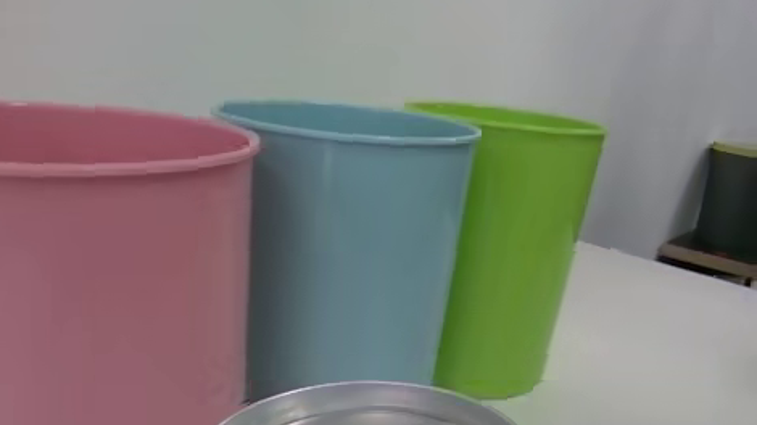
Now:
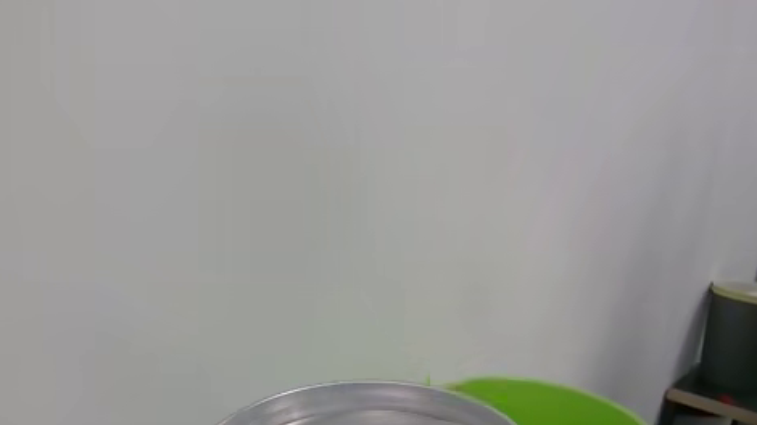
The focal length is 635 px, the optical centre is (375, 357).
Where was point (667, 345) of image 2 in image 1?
[663, 195]
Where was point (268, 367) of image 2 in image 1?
[265, 73]
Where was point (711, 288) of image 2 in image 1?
[712, 147]
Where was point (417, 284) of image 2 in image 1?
[404, 34]
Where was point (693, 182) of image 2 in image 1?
[692, 16]
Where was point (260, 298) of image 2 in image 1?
out of view
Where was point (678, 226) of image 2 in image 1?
[676, 62]
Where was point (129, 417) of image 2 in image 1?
[145, 80]
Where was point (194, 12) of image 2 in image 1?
out of view
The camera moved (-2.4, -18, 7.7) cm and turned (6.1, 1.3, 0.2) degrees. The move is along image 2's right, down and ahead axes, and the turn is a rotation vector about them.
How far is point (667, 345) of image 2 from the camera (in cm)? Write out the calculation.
Same point in image 1: (663, 195)
Lens distortion: small
Without the rotation = (663, 195) rotated by (-6.1, -1.3, -0.2) degrees = (640, 266)
Parallax in y = 266 - 345 = -79 px
Pixels from centre = 266 - 357 = -91 px
Depth = (focal length * move down - pixels from centre * move ahead) / parallax = (635 * (-18) - (-91) * 7.7) / (-79) = (-11430 - (-700.7)) / (-79) = -10729.3 / (-79) = 135.8 cm
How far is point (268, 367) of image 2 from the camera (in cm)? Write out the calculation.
Same point in image 1: (265, 73)
Lens distortion: small
Without the rotation = (265, 73) rotated by (-6.1, -1.3, -0.2) degrees = (254, 150)
Parallax in y = 150 - 367 = -217 px
Pixels from centre = 150 - 357 = -207 px
Depth = (focal length * move down - pixels from centre * move ahead) / parallax = (635 * (-18) - (-207) * 7.7) / (-217) = (-11430 - (-1593.9)) / (-217) = -9836.1 / (-217) = 45.3 cm
